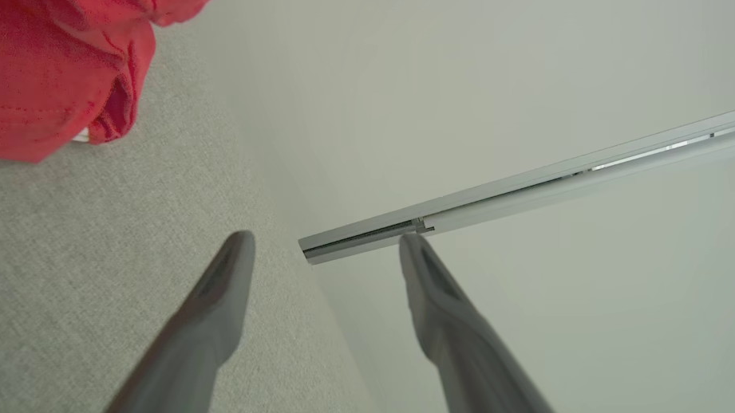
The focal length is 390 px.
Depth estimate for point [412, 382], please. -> I'd estimate 92.6cm.
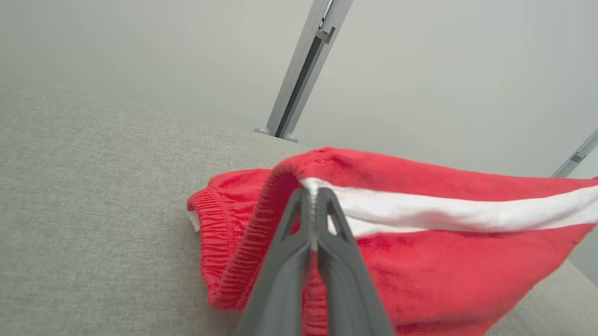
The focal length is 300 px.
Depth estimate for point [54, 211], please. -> I'd estimate 18.9cm.
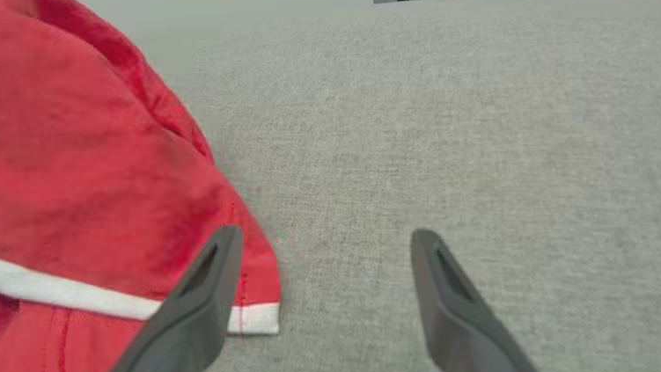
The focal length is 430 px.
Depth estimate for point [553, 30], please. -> I'd estimate 25.9cm.
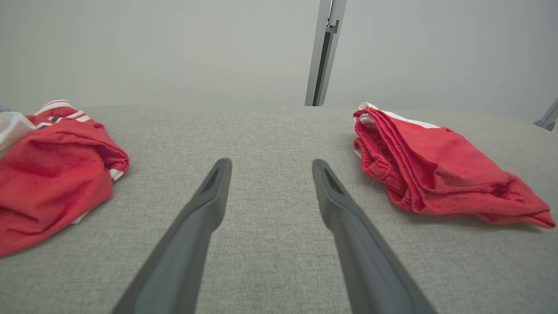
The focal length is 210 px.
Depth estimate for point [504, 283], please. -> I'd estimate 15.9cm.
